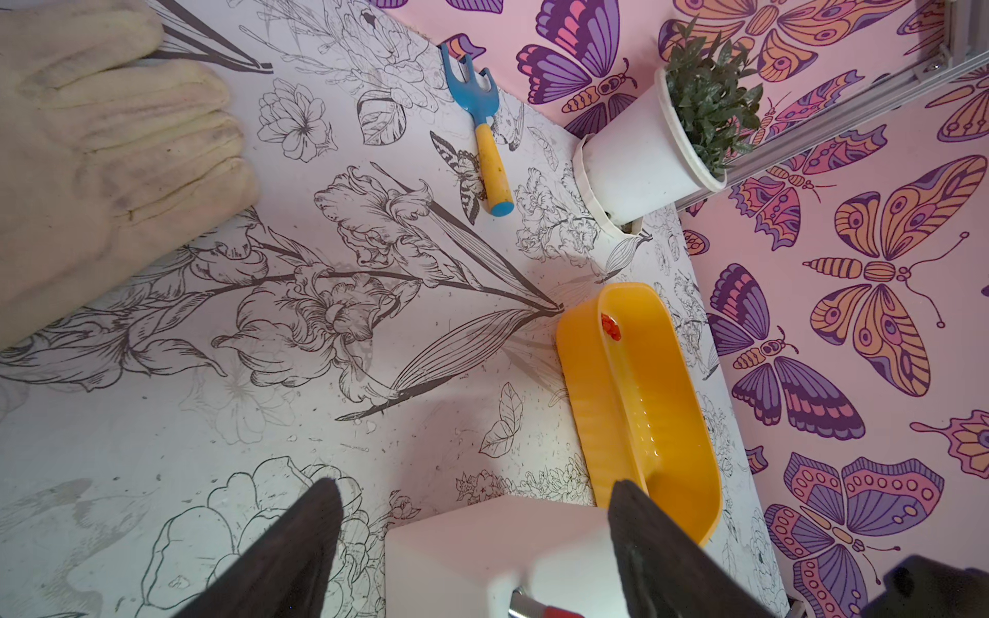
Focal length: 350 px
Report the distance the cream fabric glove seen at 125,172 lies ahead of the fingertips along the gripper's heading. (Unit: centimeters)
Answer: 13.1 centimeters.
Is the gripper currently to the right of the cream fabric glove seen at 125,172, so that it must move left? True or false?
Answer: True.
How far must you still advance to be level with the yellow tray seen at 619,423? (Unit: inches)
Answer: 6.6 inches.
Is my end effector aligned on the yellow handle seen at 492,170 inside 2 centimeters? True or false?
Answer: False.
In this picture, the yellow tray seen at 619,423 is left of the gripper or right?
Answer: Right.
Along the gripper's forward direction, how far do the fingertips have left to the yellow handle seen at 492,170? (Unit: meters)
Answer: 0.323 meters.
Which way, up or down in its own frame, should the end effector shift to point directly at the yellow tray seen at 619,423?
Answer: Down.
